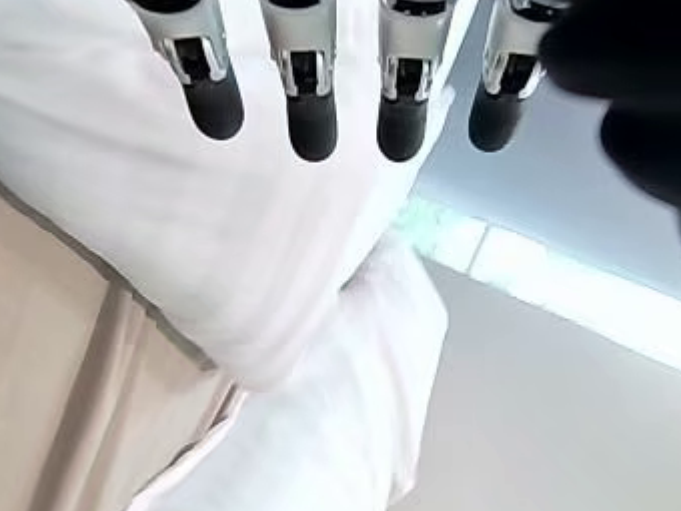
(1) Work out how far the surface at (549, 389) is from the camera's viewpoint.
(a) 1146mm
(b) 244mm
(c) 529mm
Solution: a
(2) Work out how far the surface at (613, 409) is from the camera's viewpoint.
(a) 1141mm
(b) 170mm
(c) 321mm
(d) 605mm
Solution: a
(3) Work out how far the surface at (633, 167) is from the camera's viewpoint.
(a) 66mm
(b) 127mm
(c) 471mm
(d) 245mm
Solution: a
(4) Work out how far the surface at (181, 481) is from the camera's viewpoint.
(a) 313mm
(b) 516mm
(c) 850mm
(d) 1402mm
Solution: b
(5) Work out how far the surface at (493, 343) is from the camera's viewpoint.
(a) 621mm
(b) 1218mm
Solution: b
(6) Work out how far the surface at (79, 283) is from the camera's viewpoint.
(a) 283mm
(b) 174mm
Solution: a
